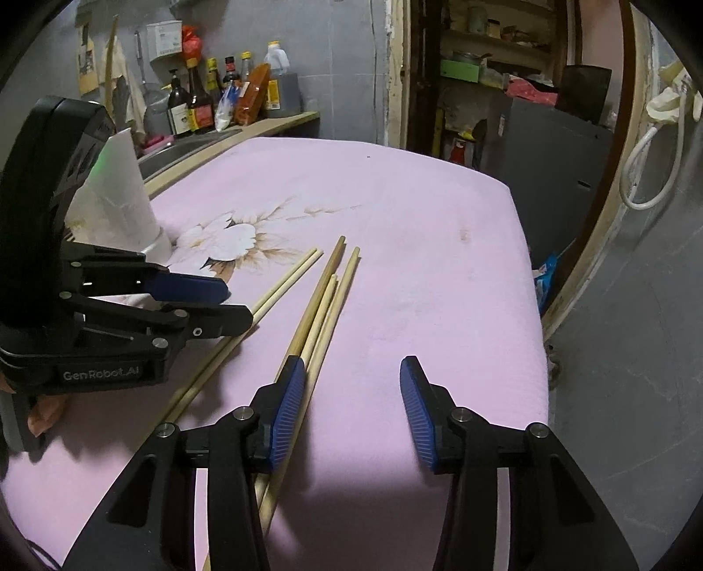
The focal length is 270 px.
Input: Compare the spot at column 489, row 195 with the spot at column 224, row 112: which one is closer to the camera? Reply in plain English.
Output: Of the spot at column 489, row 195 and the spot at column 224, row 112, the shallower in depth is the spot at column 489, row 195.
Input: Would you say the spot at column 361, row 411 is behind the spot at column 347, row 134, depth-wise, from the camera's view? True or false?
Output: false
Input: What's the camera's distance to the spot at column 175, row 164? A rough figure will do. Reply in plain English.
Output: The spot at column 175, row 164 has a depth from the camera of 17 inches.
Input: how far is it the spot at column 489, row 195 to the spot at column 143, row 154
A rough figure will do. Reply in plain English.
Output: Between the spot at column 489, row 195 and the spot at column 143, row 154, the distance is 38 inches.
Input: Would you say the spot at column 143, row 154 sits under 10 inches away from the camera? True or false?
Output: false
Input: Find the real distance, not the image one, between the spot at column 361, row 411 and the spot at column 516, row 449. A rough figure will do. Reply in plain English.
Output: The actual distance between the spot at column 361, row 411 and the spot at column 516, row 449 is close to 3 inches.
